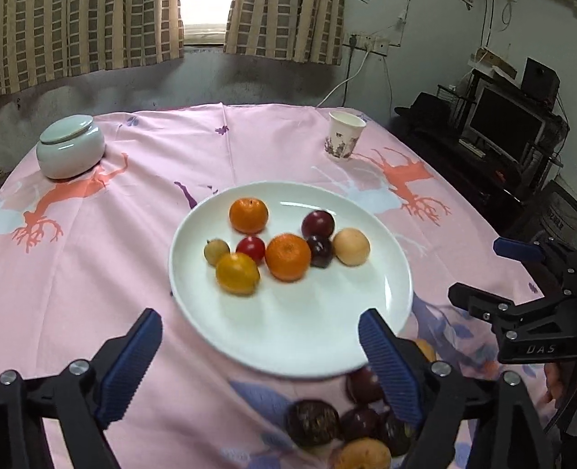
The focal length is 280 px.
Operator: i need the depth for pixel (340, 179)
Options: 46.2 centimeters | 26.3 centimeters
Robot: 46.2 centimeters
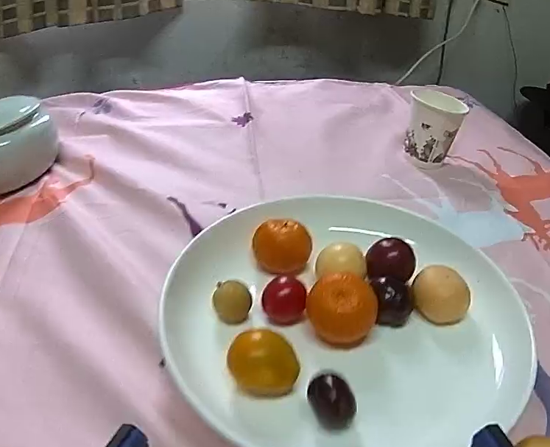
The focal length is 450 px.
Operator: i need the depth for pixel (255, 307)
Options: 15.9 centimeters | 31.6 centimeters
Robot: 31.6 centimeters
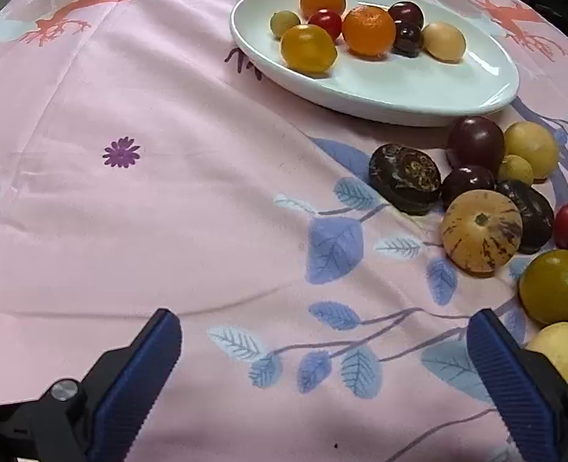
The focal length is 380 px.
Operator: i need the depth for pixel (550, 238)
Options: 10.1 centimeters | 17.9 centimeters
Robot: 17.9 centimeters
